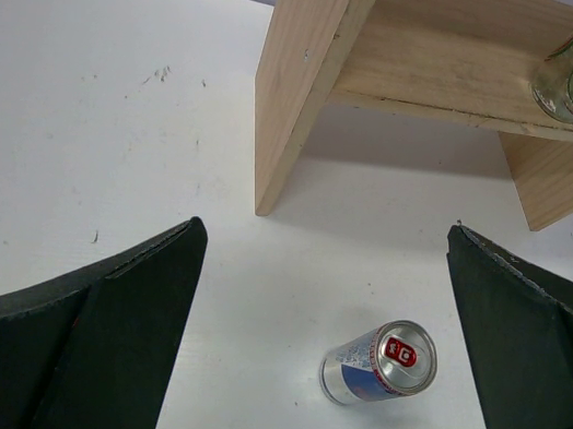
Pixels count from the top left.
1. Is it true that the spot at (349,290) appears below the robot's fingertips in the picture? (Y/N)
Y.
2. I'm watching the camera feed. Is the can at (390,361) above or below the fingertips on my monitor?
Below.
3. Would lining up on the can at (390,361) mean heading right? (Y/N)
Y
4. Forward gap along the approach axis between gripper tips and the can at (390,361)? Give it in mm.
Approx. 13 millimeters.
